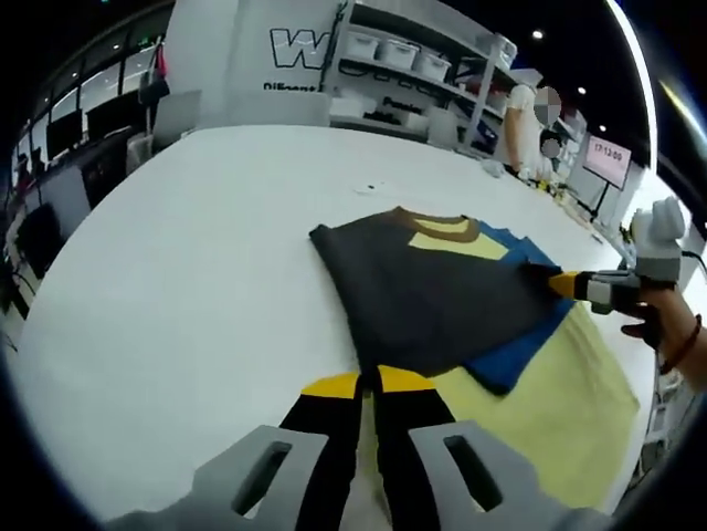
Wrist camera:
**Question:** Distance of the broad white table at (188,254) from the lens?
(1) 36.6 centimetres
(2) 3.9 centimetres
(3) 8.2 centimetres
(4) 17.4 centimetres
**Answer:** (4) 17.4 centimetres

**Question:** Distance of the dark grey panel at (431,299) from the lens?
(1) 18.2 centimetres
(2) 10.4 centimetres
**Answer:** (1) 18.2 centimetres

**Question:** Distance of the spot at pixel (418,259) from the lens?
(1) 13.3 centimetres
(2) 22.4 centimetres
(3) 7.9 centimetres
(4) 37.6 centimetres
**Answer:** (2) 22.4 centimetres

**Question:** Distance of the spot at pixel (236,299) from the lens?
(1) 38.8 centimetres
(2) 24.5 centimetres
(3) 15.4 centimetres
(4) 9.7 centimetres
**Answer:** (3) 15.4 centimetres

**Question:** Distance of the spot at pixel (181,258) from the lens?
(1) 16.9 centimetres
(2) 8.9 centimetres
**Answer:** (1) 16.9 centimetres

